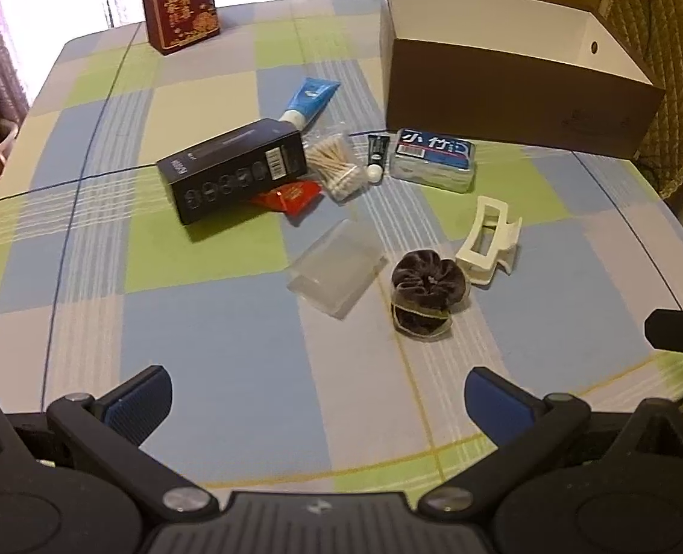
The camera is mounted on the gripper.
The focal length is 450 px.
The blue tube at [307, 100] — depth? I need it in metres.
About 0.504 metres.
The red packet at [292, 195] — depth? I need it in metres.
About 0.406 metres.
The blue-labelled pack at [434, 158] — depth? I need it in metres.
About 0.431 metres.
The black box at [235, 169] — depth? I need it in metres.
About 0.378 metres.
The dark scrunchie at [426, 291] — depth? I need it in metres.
About 0.343 metres.
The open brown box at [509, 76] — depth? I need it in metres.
About 0.429 metres.
